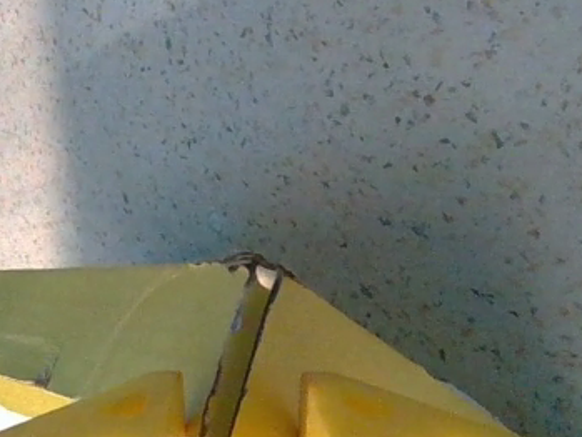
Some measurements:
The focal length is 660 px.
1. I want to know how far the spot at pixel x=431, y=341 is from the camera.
About 20.1cm from the camera.
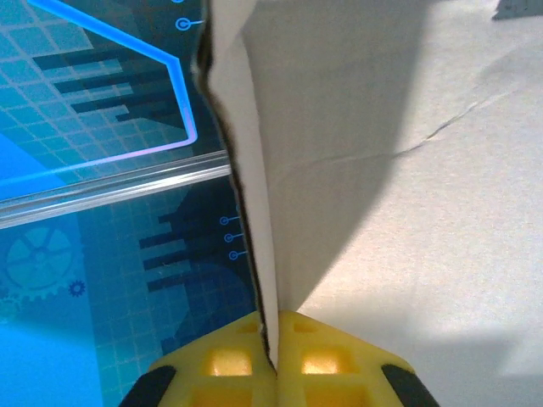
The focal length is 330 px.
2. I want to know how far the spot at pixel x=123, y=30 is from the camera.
About 36.5cm from the camera.
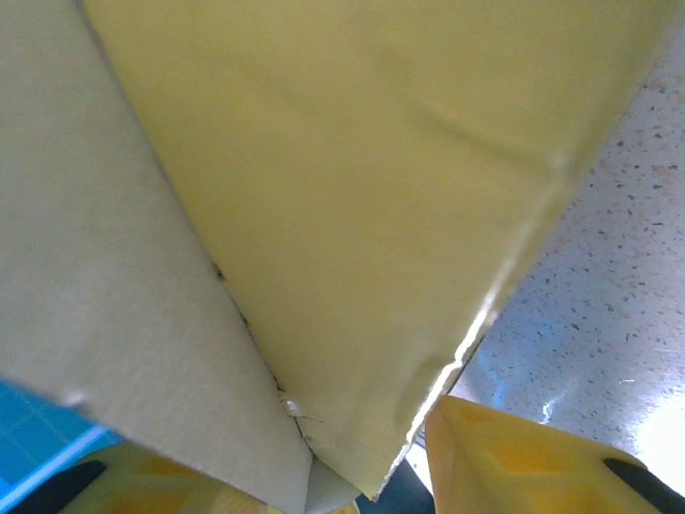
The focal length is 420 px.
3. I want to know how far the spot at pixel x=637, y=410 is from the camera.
About 21.2cm from the camera.
